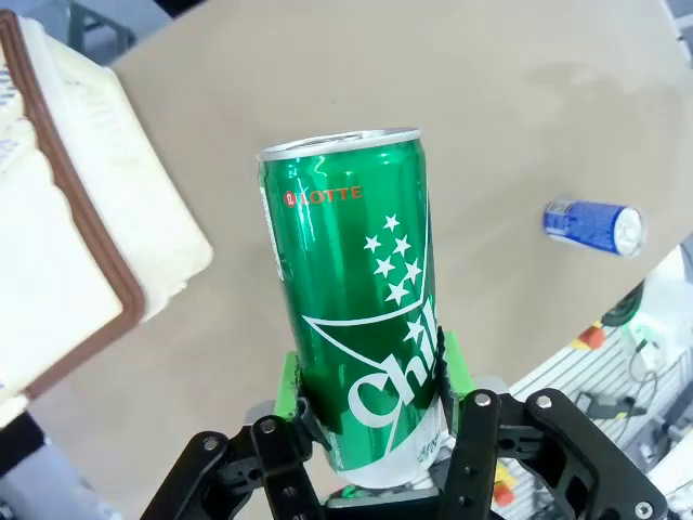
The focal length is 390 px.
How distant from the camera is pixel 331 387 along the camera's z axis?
118 millimetres

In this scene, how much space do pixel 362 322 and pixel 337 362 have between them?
0.052 ft

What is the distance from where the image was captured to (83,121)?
212 mm

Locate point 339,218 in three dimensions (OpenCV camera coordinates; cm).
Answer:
(-0.2, -1.2, 9.7)

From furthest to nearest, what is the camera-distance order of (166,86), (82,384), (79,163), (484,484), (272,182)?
(82,384)
(166,86)
(79,163)
(272,182)
(484,484)

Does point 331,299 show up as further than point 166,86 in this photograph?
No

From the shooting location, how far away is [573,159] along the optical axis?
435mm

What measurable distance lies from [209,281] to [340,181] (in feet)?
1.130

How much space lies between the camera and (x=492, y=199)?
0.430m

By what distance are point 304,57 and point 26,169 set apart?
0.294m

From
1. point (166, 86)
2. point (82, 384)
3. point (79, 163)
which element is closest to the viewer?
point (79, 163)

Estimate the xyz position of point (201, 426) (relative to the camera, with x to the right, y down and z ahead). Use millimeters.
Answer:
(-181, 197, 436)

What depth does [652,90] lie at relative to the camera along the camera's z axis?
43.2 centimetres

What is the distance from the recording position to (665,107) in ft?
1.443

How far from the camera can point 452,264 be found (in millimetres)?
439

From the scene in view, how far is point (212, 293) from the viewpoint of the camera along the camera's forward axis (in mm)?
407

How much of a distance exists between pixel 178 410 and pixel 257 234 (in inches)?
9.38

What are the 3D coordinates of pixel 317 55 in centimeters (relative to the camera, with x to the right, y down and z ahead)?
(-3.3, -22.2, 37.3)

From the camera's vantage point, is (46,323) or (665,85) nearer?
(46,323)

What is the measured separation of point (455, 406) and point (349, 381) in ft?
0.112

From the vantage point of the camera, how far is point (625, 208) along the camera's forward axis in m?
0.317

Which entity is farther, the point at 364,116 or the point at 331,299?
the point at 364,116

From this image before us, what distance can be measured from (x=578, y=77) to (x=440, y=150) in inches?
9.34
